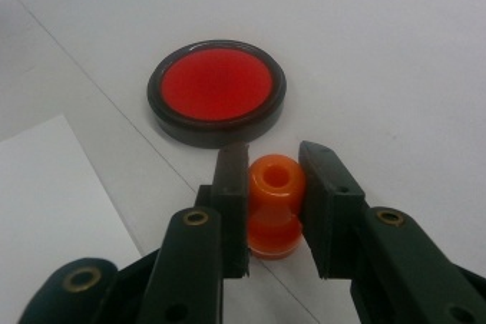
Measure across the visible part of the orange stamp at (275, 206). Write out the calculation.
Physical size ≈ 3.2 cm
Opposite edges: (273, 257), (278, 156)
Size in the image = sqrt((278 - 273)^2 + (257 - 156)^2) = 101 px
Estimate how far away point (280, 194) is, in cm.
8.7
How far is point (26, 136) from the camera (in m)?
0.151
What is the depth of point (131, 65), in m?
0.184
